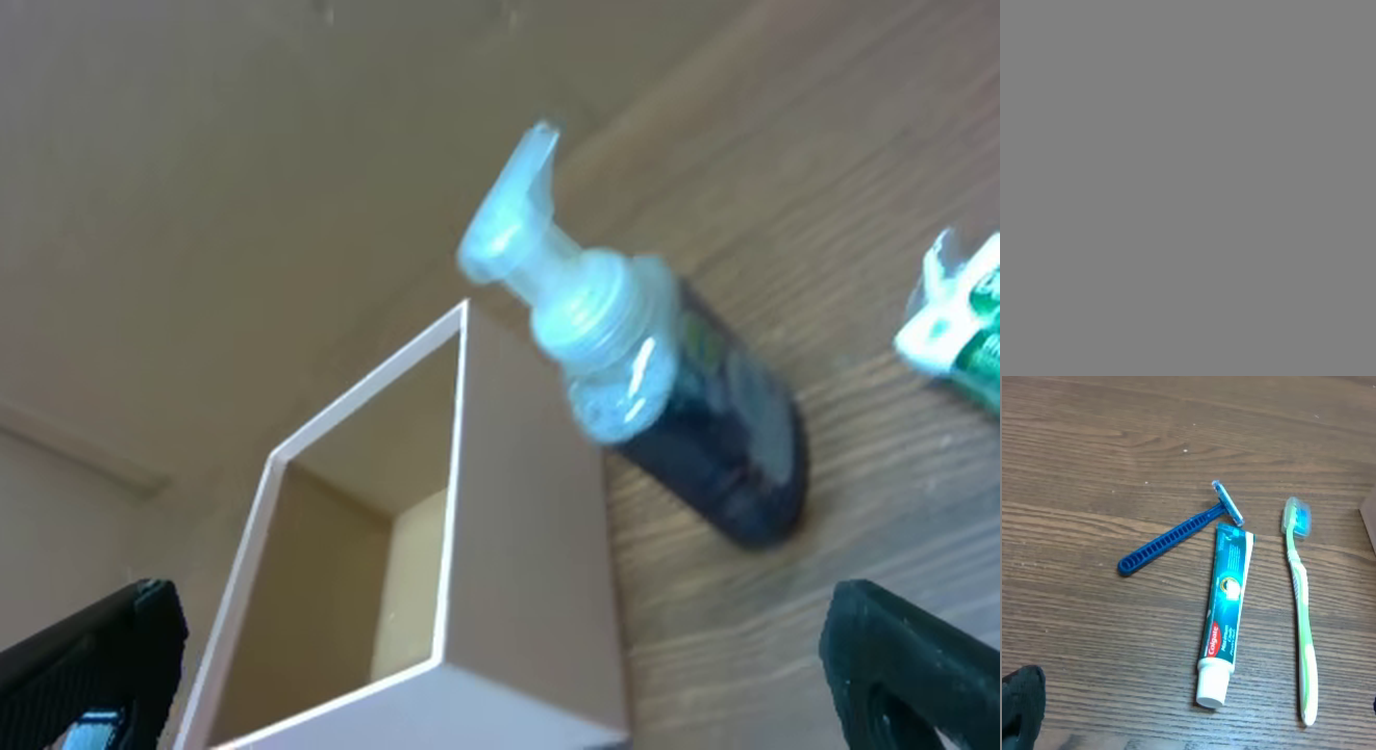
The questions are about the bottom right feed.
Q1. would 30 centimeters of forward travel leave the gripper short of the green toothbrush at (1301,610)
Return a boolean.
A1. false

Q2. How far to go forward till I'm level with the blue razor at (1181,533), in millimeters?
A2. 181 millimeters

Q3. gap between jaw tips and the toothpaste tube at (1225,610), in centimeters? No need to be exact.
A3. 13 centimeters

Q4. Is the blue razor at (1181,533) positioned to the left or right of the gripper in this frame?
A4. left

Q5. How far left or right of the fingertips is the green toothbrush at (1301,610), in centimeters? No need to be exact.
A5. right: 6 centimeters

